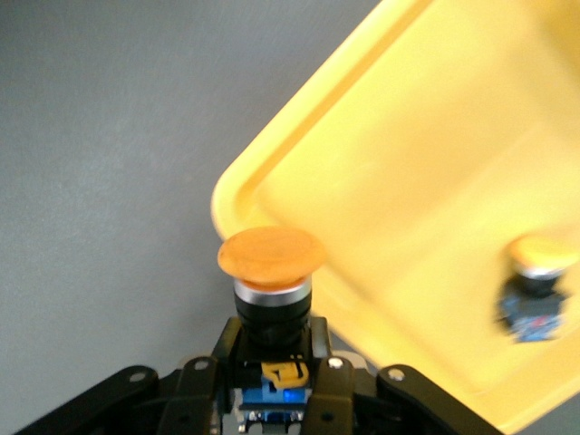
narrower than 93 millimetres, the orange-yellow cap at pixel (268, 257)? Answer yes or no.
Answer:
Yes
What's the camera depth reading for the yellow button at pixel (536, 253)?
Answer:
258 millimetres
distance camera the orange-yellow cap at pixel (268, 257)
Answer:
124 millimetres
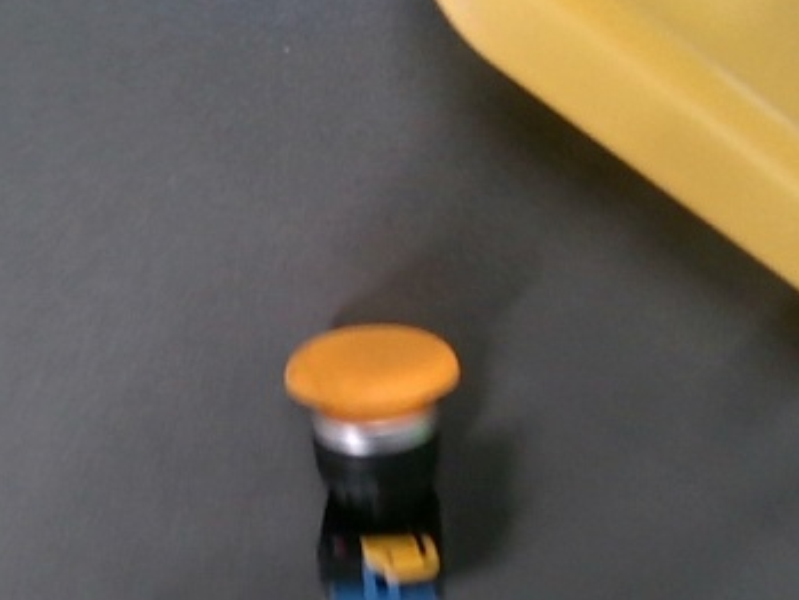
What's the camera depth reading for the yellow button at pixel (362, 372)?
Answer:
188 millimetres
